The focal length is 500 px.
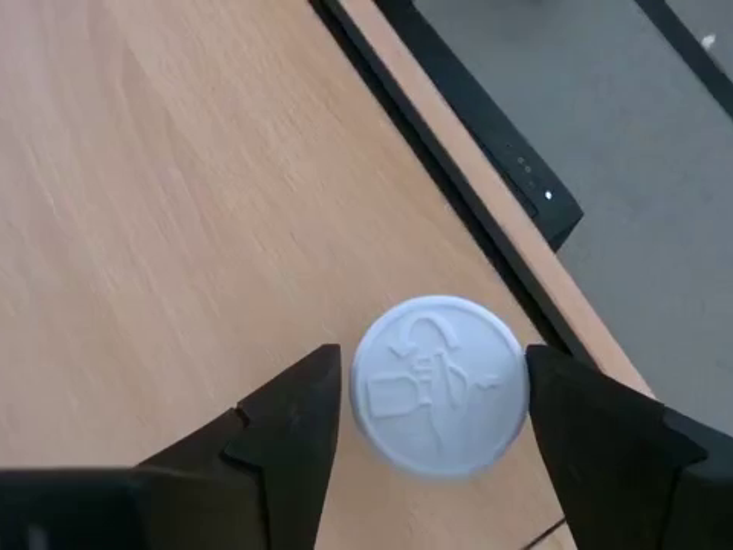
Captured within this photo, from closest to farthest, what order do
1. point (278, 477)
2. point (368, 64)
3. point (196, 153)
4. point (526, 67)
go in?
point (278, 477) → point (196, 153) → point (368, 64) → point (526, 67)

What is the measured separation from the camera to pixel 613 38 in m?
1.221

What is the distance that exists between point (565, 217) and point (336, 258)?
1.657 feet

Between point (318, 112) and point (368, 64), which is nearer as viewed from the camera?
point (318, 112)

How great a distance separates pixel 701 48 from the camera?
1215mm

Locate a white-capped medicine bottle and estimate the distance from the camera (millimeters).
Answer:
(440, 387), 98 millimeters

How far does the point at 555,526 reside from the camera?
17.2 cm

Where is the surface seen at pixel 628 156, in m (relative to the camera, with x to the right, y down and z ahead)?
(0.631, -0.285, 1.160)

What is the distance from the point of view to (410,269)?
189 mm

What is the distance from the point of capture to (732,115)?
3.871 ft

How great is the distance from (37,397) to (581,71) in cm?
133.2

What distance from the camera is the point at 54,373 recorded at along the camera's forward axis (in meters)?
0.182

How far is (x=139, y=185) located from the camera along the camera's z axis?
0.644 ft

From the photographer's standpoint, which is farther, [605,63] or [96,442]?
[605,63]

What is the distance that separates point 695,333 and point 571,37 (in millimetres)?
779

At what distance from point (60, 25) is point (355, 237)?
152 mm

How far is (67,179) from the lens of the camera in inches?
7.76

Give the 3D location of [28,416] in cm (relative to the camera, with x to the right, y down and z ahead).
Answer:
(-11.9, 5.0, 18.0)
